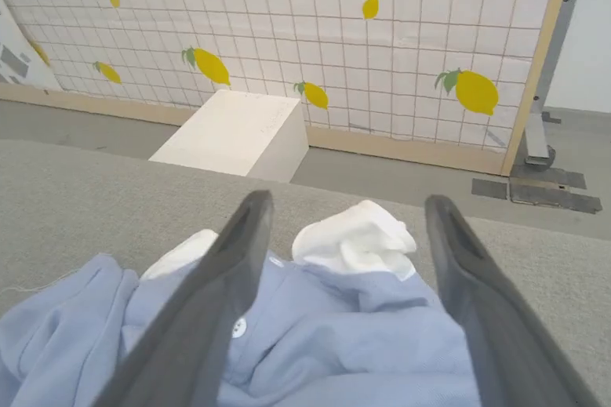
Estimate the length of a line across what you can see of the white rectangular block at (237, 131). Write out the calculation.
Physical span ~ 28.5 cm
Edges: (184, 123), (308, 143)
Span in the image = sqrt((308 - 184)**2 + (143 - 123)**2) = 126 px
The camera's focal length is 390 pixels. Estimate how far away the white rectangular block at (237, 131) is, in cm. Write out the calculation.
Depth = focal length * physical span / span in the image = 390 * 28.5 / 126 = 88.2 cm
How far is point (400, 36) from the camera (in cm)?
70.9
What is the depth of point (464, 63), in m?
0.703
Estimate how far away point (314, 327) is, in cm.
21.6
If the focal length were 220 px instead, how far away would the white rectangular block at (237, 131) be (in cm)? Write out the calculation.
Depth = focal length * physical span / span in the image = 220 * 28.5 / 126 = 49.8 cm
